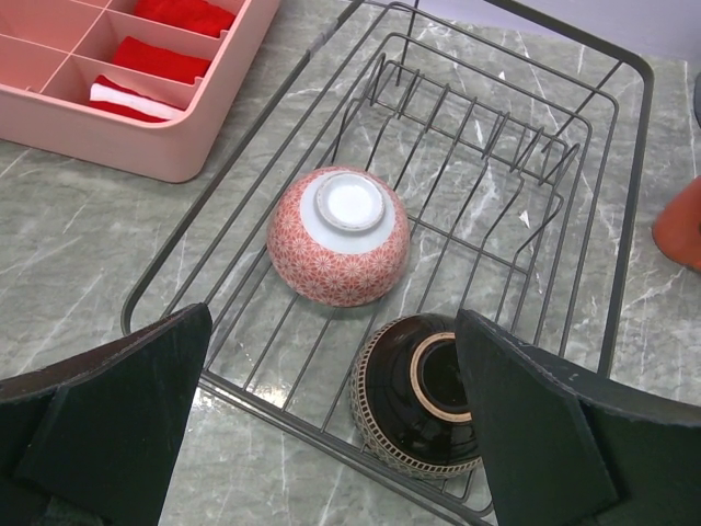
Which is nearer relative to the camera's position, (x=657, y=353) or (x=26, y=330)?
(x=26, y=330)

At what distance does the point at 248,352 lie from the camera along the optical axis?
0.33 m

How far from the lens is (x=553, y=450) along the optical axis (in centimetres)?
7.8

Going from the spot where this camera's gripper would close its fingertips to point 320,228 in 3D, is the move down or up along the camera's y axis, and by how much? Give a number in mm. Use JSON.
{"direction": "up", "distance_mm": 43}

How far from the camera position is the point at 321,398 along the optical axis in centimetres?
32.1

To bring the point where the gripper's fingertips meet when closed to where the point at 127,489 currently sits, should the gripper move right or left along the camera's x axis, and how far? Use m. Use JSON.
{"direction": "left", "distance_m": 0.044}

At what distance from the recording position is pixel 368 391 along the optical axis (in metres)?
0.27

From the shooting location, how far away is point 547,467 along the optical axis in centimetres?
8.0

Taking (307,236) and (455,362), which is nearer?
(455,362)

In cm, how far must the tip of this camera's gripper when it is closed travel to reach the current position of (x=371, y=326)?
18.8

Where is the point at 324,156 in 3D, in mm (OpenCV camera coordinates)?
(-23, -105, 410)

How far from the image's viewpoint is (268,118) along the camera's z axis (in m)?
0.43

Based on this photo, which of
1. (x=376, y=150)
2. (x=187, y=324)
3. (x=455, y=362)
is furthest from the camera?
(x=376, y=150)

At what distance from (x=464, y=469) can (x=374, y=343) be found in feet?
0.31

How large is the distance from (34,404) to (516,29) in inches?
25.29

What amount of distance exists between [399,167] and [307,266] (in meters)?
0.18

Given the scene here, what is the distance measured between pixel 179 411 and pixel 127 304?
11.4cm

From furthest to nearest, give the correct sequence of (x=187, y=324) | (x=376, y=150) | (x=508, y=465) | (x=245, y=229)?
(x=376, y=150)
(x=245, y=229)
(x=187, y=324)
(x=508, y=465)

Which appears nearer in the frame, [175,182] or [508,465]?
[508,465]

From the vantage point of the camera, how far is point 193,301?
0.34 meters

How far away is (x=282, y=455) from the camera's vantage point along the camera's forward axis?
0.988 feet

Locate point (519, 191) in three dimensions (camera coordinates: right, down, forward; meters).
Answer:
(0.173, -0.075, 0.432)

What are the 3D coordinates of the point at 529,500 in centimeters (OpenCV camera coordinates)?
(3.7, 4.9, 8.8)

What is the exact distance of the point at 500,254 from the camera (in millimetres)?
399

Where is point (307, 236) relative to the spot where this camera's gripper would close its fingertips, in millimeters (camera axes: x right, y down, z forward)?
(-23, -38, 149)

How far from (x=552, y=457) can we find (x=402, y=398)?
182mm

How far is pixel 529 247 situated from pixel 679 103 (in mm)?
335
